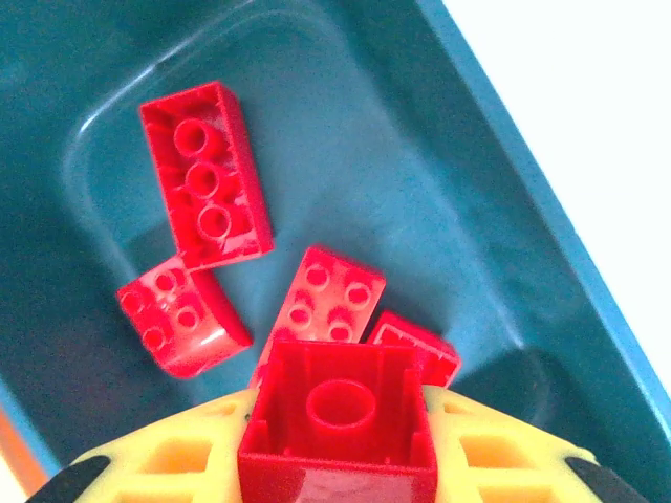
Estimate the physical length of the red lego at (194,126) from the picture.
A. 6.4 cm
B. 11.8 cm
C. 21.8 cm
A.
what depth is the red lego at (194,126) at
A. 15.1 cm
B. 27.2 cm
A.
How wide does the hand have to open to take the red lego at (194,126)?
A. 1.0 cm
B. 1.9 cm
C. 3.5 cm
C.
